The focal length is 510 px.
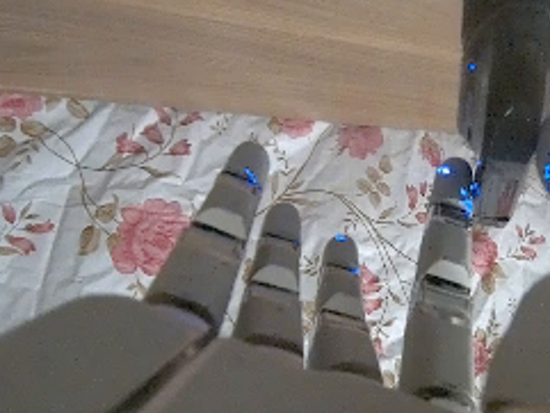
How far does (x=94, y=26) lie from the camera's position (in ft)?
1.684

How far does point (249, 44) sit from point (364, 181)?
0.213m

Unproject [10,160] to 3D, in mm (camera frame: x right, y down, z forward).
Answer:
(-250, -38, 616)

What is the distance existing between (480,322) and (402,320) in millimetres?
101

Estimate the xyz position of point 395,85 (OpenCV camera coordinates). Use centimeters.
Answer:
(14.0, -12.8, 58.1)

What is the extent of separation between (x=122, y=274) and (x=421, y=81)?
14.71 inches

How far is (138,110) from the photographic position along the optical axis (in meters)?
0.646

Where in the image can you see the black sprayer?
(507, 37)

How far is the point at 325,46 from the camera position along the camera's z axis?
523mm

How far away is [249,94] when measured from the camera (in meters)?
0.611

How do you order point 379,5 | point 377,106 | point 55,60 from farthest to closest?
point 377,106 > point 55,60 > point 379,5

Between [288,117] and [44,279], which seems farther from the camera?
[288,117]

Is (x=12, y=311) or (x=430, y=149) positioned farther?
(x=430, y=149)

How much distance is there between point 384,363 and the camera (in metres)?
0.580

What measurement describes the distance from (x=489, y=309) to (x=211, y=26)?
425mm

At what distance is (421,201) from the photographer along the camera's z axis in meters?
0.644

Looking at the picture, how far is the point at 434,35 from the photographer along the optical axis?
0.495 metres

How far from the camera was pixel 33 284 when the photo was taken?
583 mm
